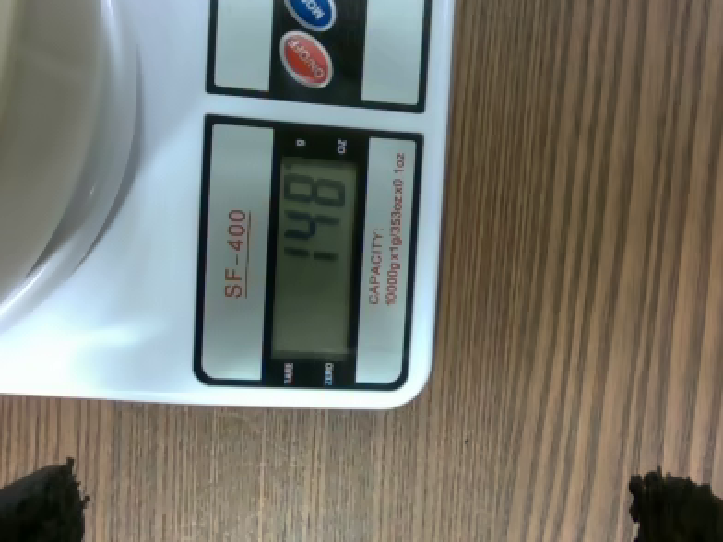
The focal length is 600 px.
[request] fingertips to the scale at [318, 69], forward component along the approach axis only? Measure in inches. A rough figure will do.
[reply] about 4 inches
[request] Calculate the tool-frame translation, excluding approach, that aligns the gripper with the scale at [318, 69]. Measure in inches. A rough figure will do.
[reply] 1 inch left, then 2 inches up
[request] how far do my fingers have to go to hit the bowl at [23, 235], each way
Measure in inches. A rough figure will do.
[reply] 2 inches left, then 2 inches up, then 1 inch forward
